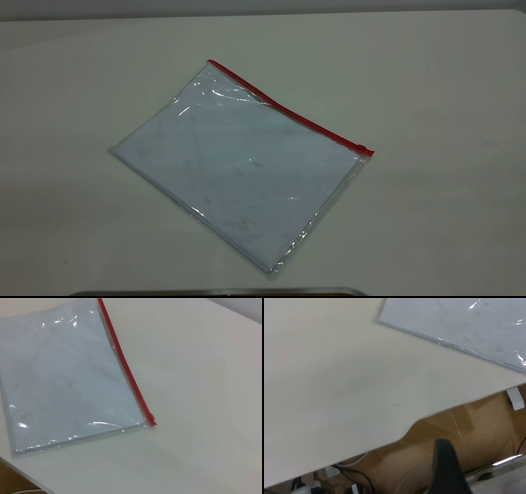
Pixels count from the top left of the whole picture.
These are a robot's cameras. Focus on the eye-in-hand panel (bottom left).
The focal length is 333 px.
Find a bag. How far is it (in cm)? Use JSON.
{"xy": [63, 380], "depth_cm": 60.2}
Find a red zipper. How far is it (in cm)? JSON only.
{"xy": [129, 375], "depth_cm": 61.9}
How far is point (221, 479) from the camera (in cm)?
52.1
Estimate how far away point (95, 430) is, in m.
0.55
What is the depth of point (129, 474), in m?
0.51
